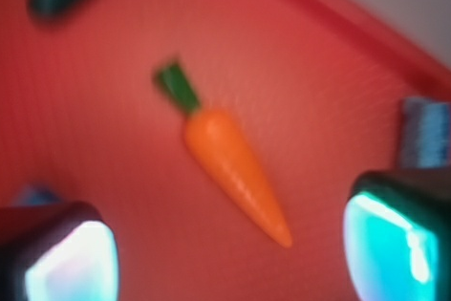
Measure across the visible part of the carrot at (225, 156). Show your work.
Physical size ≈ 11.5 cm
Edge pixels: (170, 64), (275, 240)
Size in pixels = √((275 - 170)² + (240 - 64)²) = 205 px
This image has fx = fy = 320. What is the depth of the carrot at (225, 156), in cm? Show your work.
Depth = focal length × physical size / size in pixels = 320 × 11.5 / 205 = 18.0 cm
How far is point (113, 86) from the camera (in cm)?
18.2
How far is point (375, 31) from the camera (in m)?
0.20
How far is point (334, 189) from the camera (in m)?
0.20
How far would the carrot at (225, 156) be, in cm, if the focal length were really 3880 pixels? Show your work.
Depth = focal length × physical size / size in pixels = 3880 × 11.5 / 205 = 217.7 cm
